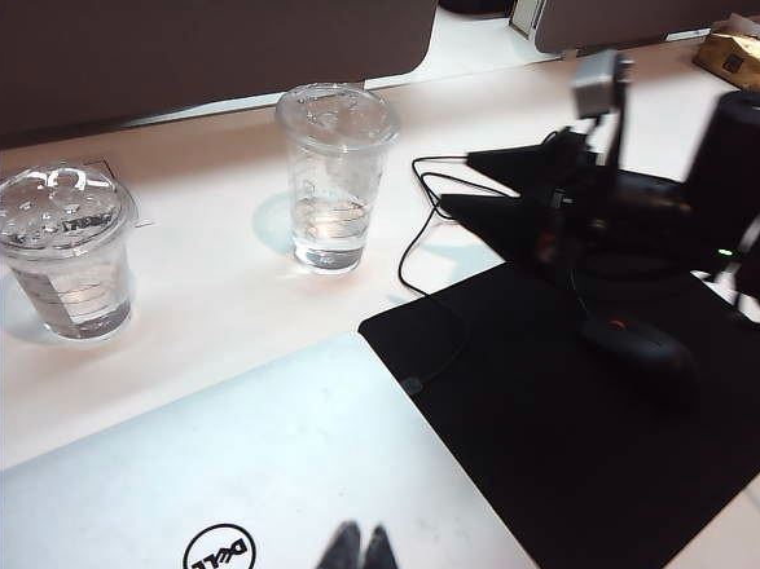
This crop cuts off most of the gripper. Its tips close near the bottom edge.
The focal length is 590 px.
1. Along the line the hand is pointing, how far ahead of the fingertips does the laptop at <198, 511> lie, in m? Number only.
0.191
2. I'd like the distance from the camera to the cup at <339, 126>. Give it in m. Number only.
0.453
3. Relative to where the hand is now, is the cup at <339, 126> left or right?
left
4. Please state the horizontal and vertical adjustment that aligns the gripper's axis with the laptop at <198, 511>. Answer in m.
left: 0.129; down: 0.203
